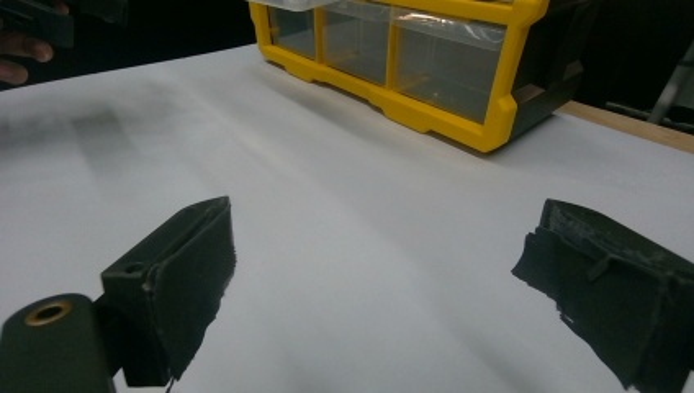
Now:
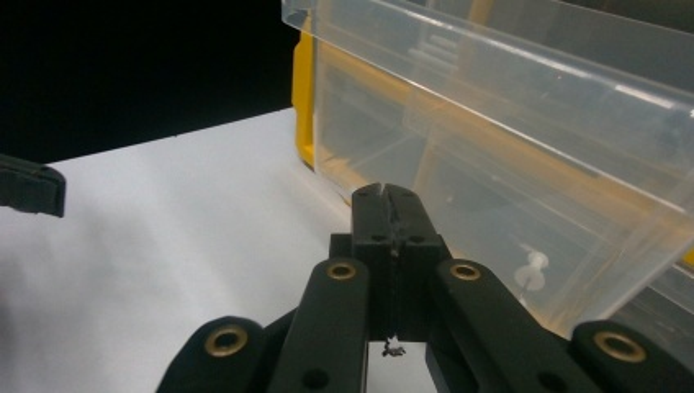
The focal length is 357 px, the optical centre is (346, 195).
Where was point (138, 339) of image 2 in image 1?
[162, 119]
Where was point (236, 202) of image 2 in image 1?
[220, 78]
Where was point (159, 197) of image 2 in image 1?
[174, 79]
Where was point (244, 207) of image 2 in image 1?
[225, 79]
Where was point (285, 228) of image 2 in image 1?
[248, 84]
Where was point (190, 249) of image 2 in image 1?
[191, 94]
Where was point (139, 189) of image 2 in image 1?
[163, 77]
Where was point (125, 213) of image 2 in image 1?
[154, 86]
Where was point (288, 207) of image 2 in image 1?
[252, 77]
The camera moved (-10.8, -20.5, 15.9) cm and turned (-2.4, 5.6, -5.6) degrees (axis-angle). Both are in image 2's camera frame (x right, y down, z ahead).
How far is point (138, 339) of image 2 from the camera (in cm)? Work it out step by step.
In image 1: (162, 119)
Lens distortion: small
Without the rotation = (162, 119) rotated by (2.4, -5.6, 5.6) degrees = (123, 78)
Shift in y = 78 - 339 = -261 px
Pixels from centre = 78 - 195 = -117 px
Depth = (focal length × move down - pixels from centre × move ahead) / shift = (357 × (-20.5) - (-117) × 15.9) / (-261) = (-7318.5 - (-1860.3)) / (-261) = -5458.2 / (-261) = 20.9 cm
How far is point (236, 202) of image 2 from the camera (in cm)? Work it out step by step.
In image 1: (220, 78)
Lens distortion: small
Without the rotation = (220, 78) rotated by (2.4, -5.6, 5.6) degrees = (191, 42)
Shift in y = 42 - 202 = -160 px
Pixels from centre = 42 - 195 = -153 px
Depth = (focal length × move down - pixels from centre × move ahead) / shift = (357 × (-20.5) - (-153) × 15.9) / (-160) = (-7318.5 - (-2432.7)) / (-160) = -4885.8 / (-160) = 30.5 cm
